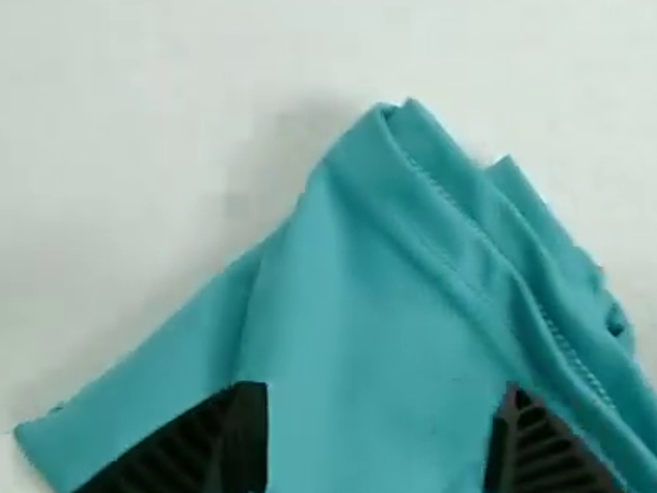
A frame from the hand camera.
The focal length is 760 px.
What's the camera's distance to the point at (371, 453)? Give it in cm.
22.6
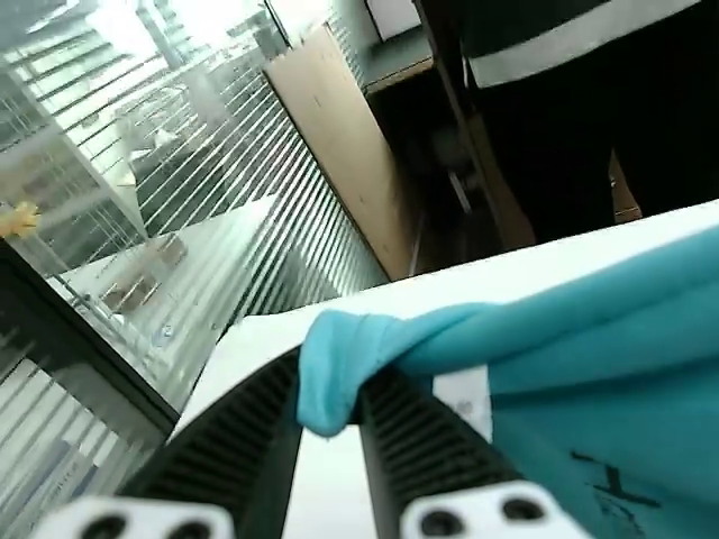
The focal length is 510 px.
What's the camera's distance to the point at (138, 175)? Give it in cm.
81.9
